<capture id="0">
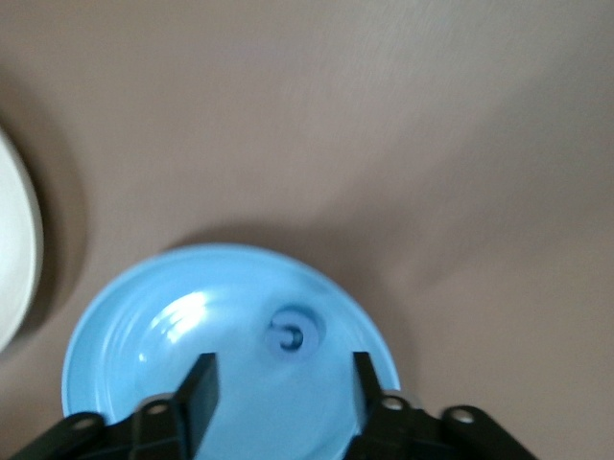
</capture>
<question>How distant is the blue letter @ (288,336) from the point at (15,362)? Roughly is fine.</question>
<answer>Roughly 19 cm in a straight line.</answer>
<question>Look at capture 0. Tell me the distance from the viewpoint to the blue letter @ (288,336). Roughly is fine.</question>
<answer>Depth: 22 cm.</answer>
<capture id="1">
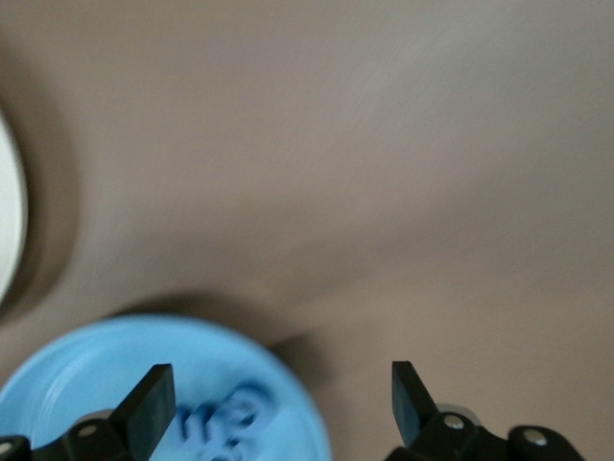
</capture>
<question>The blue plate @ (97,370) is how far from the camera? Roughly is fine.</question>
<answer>The blue plate @ (97,370) sits about 21 cm away.</answer>
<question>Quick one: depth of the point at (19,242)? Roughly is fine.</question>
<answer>19 cm, roughly.</answer>
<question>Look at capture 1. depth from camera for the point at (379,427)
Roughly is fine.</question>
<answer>About 24 cm from the camera.</answer>
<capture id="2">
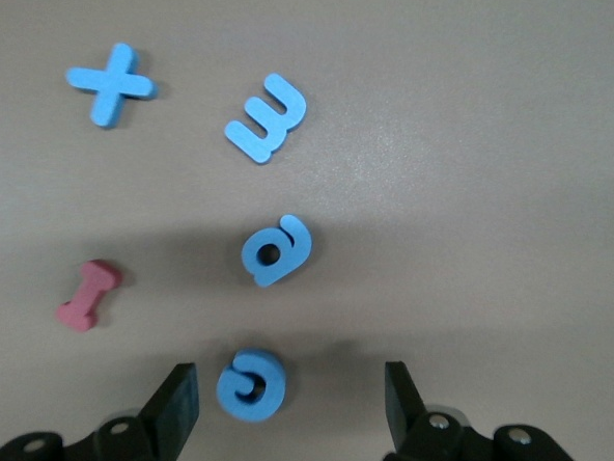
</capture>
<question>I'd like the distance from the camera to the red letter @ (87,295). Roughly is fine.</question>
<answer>It's 19 cm away.</answer>
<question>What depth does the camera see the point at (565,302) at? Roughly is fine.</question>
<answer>About 19 cm from the camera.</answer>
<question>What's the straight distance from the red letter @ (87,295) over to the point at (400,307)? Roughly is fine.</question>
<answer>Around 15 cm, point to point.</answer>
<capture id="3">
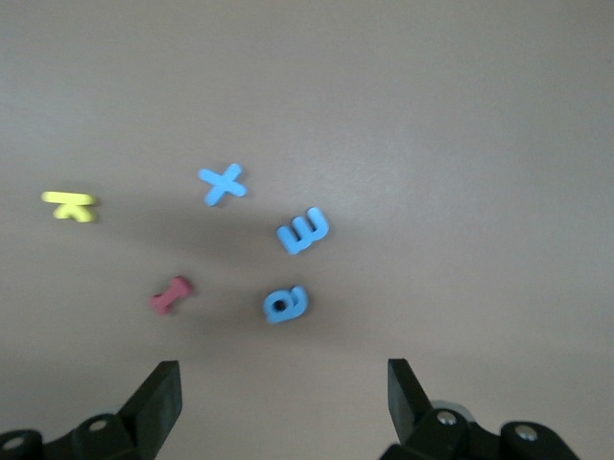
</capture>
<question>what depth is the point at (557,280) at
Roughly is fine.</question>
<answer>I'd estimate 30 cm.</answer>
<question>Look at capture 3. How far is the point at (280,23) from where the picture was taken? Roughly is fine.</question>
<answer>The depth is 28 cm.</answer>
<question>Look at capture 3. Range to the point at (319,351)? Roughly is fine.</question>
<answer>Approximately 30 cm.</answer>
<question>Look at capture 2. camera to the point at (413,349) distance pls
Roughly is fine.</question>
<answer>The camera is 19 cm from the point at (413,349).</answer>
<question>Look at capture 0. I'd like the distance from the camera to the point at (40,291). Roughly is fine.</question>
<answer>Roughly 24 cm.</answer>
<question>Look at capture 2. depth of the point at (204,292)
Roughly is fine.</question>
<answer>Approximately 19 cm.</answer>
